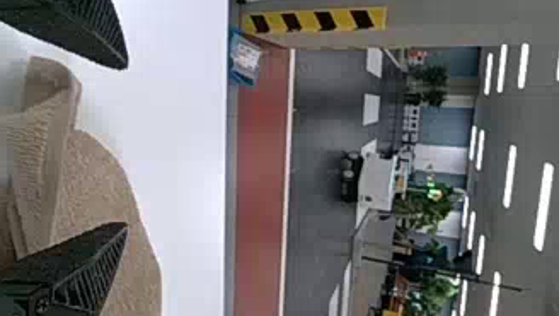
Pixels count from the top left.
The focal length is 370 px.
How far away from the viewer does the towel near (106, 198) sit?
The depth is 0.29 m.
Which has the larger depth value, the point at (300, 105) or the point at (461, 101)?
The farther one is the point at (461, 101).
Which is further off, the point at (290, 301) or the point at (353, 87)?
My answer is the point at (353, 87).
